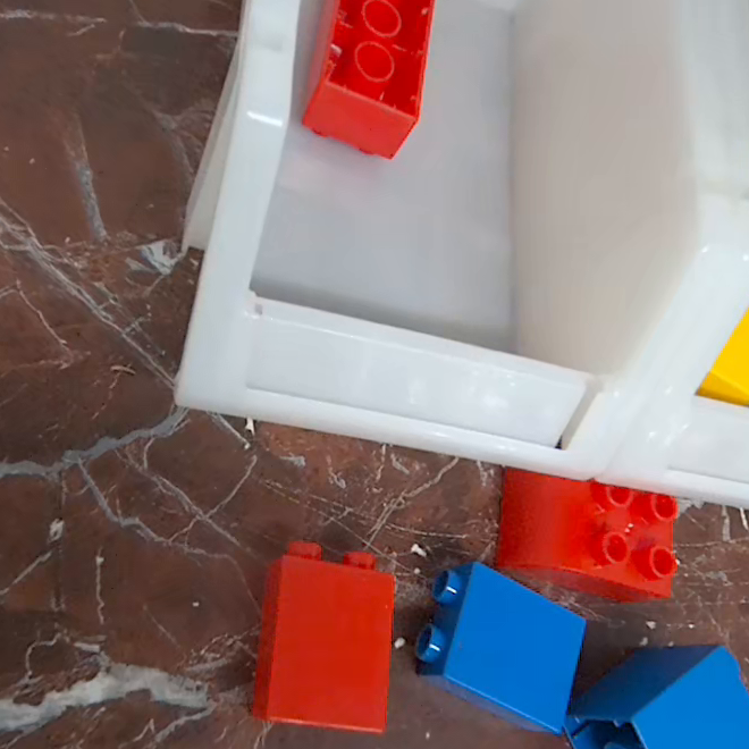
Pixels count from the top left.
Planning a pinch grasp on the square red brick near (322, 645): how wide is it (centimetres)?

3.5 cm

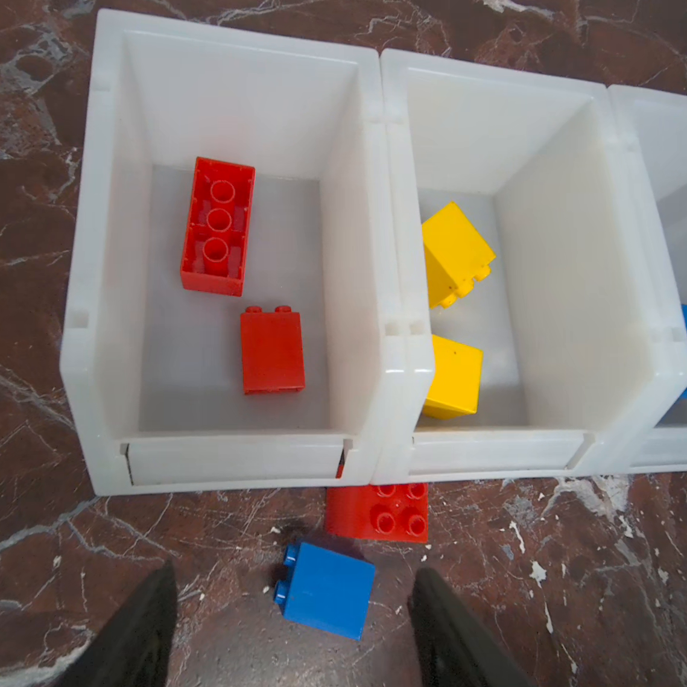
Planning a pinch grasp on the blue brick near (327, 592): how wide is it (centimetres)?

4.1 cm

